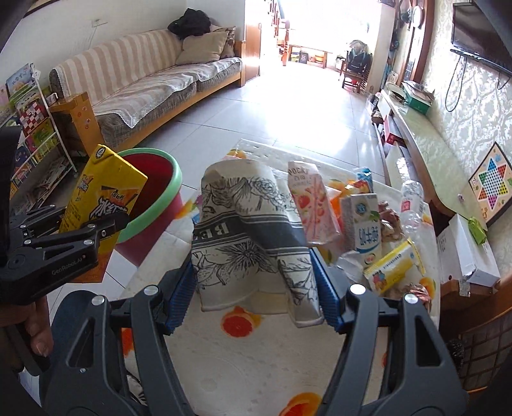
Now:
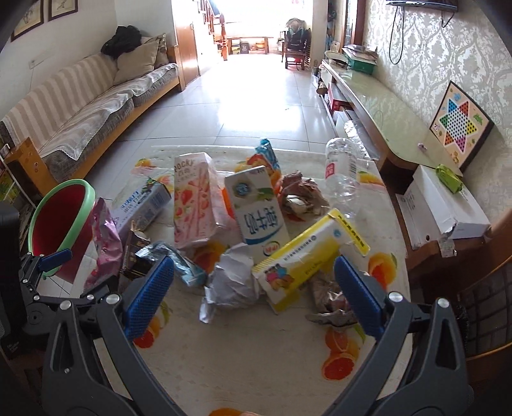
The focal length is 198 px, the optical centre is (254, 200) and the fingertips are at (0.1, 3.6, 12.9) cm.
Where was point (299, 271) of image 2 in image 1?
[390, 278]
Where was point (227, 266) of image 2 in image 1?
[344, 267]
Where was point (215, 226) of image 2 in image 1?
[334, 233]
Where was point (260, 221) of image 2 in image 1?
[367, 236]
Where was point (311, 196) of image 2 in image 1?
[395, 224]
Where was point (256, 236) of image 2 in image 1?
[363, 247]
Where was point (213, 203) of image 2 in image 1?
[331, 213]
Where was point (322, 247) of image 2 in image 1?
[404, 263]
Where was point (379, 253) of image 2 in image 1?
[426, 277]
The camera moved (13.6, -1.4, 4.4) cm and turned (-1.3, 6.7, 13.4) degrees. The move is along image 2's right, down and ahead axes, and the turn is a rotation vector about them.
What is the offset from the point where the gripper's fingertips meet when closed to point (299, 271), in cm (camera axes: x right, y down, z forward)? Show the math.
Same point in image 1: (390, 278)
Lens distortion: too large to triangulate
Depth ~ 19.0 cm
Right of the camera ~ 4.6 cm
Down from the camera ~ 7.3 cm
From the fingertips = (right, down, depth) - fingertips = (4.6, 7.3, 19.0) - (0.1, 3.6, 12.9) = (4.5, 3.7, 6.1) cm
Between the fingers? no
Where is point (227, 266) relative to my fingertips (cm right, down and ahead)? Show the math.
Same point in image 1: (344, 267)
Lens distortion: too large to triangulate
Depth ~ 20.0 cm
Right of the camera ~ -2.9 cm
Down from the camera ~ 7.0 cm
From the fingertips = (right, down, depth) - fingertips = (-2.9, 7.0, 20.0) - (0.1, 3.6, 12.9) = (-3.0, 3.4, 7.1) cm
Between the fingers? no
